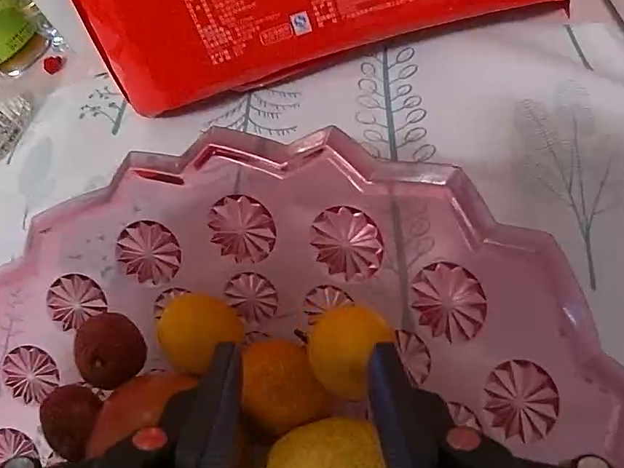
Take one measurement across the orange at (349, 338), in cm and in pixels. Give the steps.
Real size ~ 3.0 cm
Edge pixels: (324, 387), (366, 307)
Size in the image = sqrt((366 - 324)**2 + (387 - 307)**2) = 90 px
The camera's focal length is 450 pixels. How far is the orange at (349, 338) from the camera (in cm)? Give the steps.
Depth = focal length * real size / size in the image = 450 * 3.0 / 90 = 15.0 cm
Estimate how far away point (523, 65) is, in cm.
23.0
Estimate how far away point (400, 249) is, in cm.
15.5
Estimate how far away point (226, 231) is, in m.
0.179
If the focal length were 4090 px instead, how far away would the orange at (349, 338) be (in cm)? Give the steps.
Depth = focal length * real size / size in the image = 4090 * 3.0 / 90 = 136.3 cm
